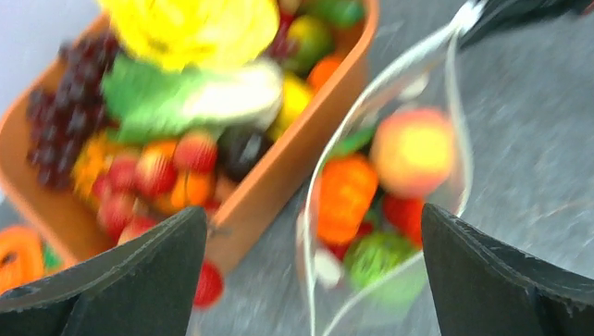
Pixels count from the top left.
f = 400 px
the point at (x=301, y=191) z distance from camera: 0.505m
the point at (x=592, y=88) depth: 0.463m
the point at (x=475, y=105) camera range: 0.489m
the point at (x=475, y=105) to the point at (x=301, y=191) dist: 0.243m
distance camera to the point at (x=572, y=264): 0.408m
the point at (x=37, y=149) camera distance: 0.432m
